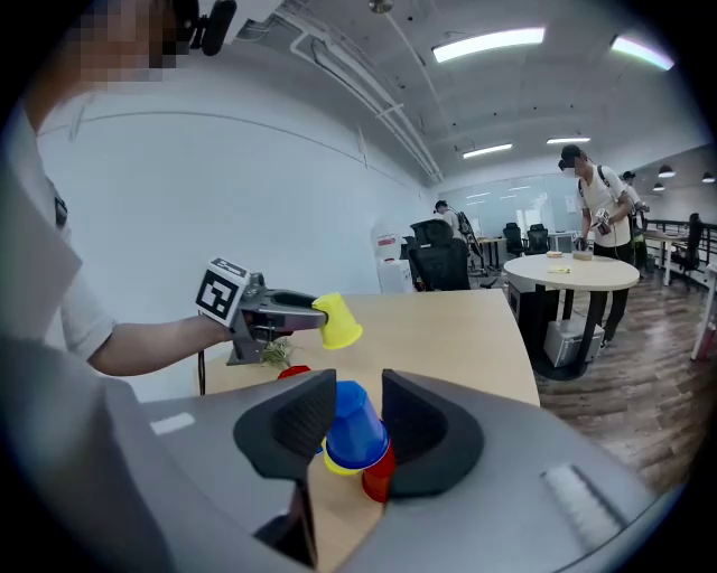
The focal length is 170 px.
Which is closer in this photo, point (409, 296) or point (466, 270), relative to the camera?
point (409, 296)

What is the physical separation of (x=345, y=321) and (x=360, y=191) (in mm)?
1877

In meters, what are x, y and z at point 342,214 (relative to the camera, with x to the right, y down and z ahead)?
(-0.148, -0.672, 1.499)

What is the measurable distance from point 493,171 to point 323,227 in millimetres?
5322

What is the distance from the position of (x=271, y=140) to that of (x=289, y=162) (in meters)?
0.220

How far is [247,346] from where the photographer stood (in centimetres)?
22.6

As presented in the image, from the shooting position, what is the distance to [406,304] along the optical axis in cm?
77.6

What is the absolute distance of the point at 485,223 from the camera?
13.204ft

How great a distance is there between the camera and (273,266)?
37.89 inches

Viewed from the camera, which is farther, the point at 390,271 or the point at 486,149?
the point at 486,149

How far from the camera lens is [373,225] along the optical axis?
1.931 metres

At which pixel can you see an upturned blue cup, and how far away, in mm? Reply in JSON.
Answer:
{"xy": [356, 435], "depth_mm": 132}

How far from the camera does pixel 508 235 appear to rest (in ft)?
11.863

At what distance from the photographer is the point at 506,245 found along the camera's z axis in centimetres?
369.3

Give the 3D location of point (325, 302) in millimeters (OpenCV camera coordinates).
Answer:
(-50, 25, 255)

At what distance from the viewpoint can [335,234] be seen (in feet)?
4.644

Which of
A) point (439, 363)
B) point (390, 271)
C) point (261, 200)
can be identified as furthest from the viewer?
point (390, 271)

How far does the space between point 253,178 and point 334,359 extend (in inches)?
44.47

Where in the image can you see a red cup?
(379, 476)
